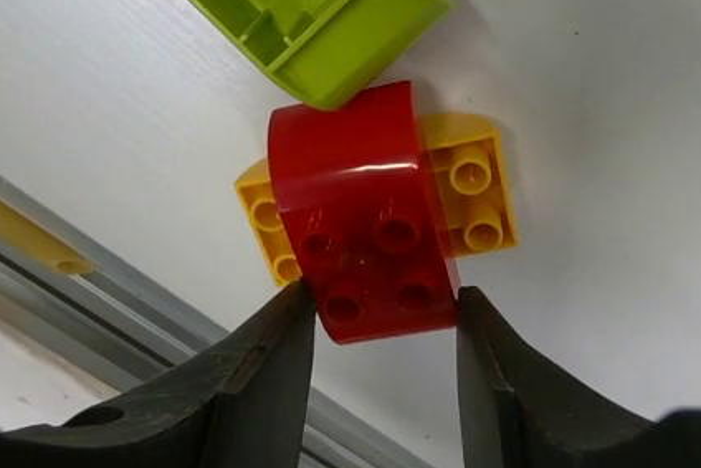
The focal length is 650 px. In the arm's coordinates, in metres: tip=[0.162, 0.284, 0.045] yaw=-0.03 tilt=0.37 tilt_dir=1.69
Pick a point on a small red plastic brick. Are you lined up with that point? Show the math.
Small red plastic brick: at (356, 195)
Going straight down, the gripper lands at: (384, 298)
Error right in the picture: about -0.004 m
Error up in the picture: about 0.030 m
Picture right, in the arm's axes = (cos(yaw), sin(yaw)) = (cos(-0.03), sin(-0.03)) = (1.000, -0.030)
Picture up, in the arm's axes = (-sin(yaw), cos(yaw)) = (0.030, 1.000)
Move = error right * picture right + error up * picture up = -0.004 * (1.000, -0.030) + 0.030 * (0.030, 1.000) = (-0.003, 0.030) m
Goal = tip + move = (0.162, 0.284) + (-0.003, 0.030) = (0.159, 0.314) m
Length of the move = sqrt((-0.003)^2 + 0.030^2) = 0.030 m
Lined up (within 0.02 m)? 0.030 >= 0.02, so no
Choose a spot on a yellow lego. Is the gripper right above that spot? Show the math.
Yellow lego: at (463, 141)
Going straight down, the gripper lands at: (384, 298)
Error right in the picture: about 0.017 m
Error up in the picture: about 0.035 m
Picture right, in the arm's axes = (cos(yaw), sin(yaw)) = (cos(-0.03), sin(-0.03)) = (1.000, -0.030)
Picture up, in the arm's axes = (-sin(yaw), cos(yaw)) = (0.030, 1.000)
Move = error right * picture right + error up * picture up = 0.017 * (1.000, -0.030) + 0.035 * (0.030, 1.000) = (0.018, 0.034) m
Goal = tip + move = (0.162, 0.284) + (0.018, 0.034) = (0.180, 0.318) m
Length of the move = sqrt(0.018^2 + 0.034^2) = 0.038 m
Lined up (within 0.02 m)? 0.038 >= 0.02, so no
